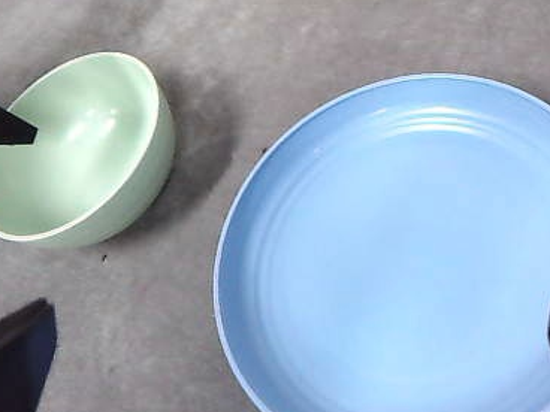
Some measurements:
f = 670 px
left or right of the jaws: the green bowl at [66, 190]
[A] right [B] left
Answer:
[B]
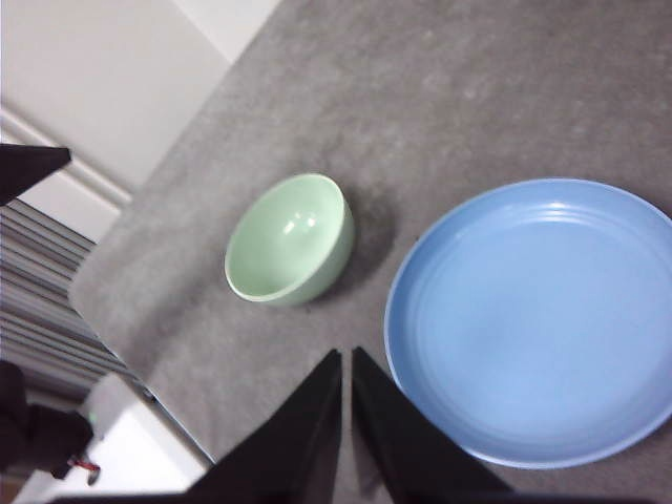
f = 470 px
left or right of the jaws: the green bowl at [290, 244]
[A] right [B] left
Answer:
[B]
